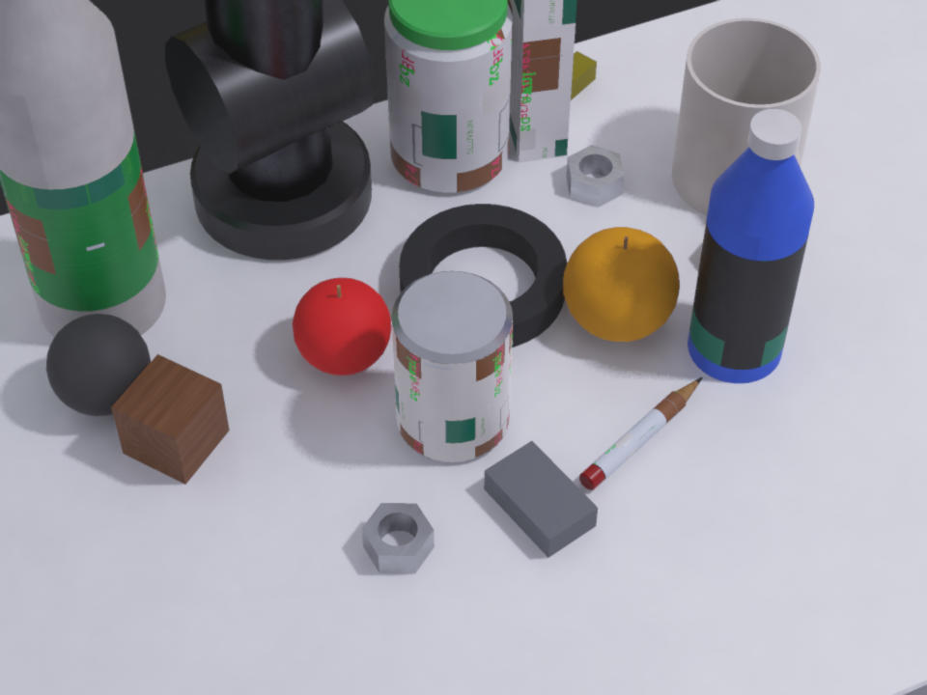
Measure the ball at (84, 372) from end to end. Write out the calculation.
True size ≈ 6.4 cm
Edges: (63, 402), (123, 320)
Apparent size = √((123 - 63)² + (402 - 320)²) = 102 px
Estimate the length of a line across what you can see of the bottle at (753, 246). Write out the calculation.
True size ≈ 6.3 cm
Edges: (704, 236), (803, 256)
Apparent size = √((803 - 704)² + (256 - 236)²) = 101 px
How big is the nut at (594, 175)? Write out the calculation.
True size ≈ 4.0 cm
Edges: (567, 174), (623, 177)
Apparent size = √((623 - 567)² + (177 - 174)²) = 56 px
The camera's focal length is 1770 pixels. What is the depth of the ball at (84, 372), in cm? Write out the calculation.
Depth = focal length × true size / apparent size = 1770 × 6.4 / 102 = 111.1 cm
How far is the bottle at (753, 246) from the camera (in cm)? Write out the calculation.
Depth = focal length × true size / apparent size = 1770 × 6.3 / 101 = 110.4 cm
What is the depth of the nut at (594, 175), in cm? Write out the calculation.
Depth = focal length × true size / apparent size = 1770 × 4.0 / 56 = 126.4 cm
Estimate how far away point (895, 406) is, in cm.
116.8
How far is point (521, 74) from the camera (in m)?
1.25
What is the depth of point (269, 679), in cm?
104.1
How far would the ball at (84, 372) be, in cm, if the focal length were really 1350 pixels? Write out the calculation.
Depth = focal length × true size / apparent size = 1350 × 6.4 / 102 = 84.7 cm
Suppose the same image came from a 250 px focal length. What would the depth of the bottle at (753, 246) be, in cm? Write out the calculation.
Depth = focal length × true size / apparent size = 250 × 6.3 / 101 = 15.6 cm
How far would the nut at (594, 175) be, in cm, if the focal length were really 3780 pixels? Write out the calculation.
Depth = focal length × true size / apparent size = 3780 × 4.0 / 56 = 270.0 cm
